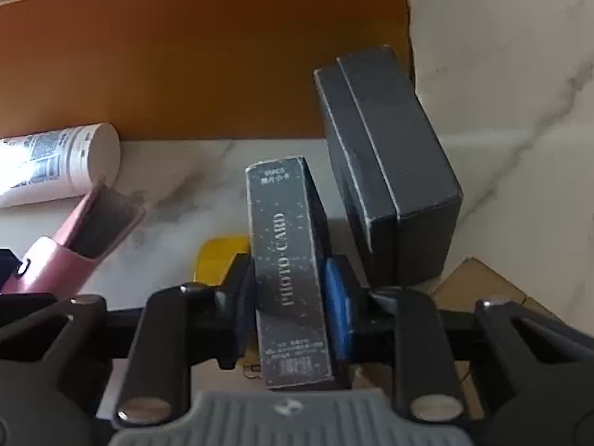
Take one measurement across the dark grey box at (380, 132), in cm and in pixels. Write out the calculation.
True size ≈ 9.9 cm
Edge pixels: (355, 52), (428, 280)
Apparent size = √((428 − 355)² + (280 − 52)²) = 239 px
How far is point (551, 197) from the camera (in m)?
0.22
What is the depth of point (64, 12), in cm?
20.4
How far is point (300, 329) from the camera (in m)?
0.14
